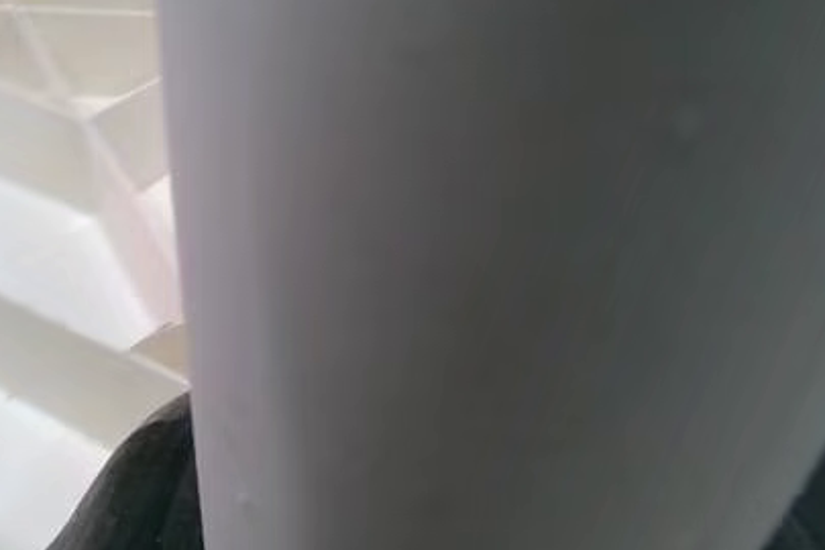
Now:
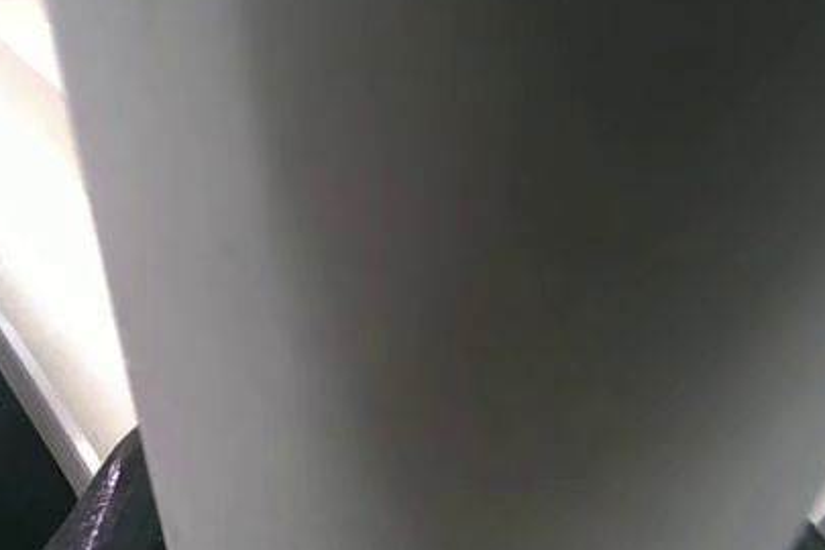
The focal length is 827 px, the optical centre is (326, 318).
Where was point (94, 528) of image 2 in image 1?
on the gripper
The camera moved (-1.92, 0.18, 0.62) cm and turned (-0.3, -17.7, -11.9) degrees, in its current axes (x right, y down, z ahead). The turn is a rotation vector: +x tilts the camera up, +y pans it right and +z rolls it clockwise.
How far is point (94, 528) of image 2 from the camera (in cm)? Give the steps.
In image 1: it moves with the camera, so can't triangulate
Depth ≈ 6.5 cm
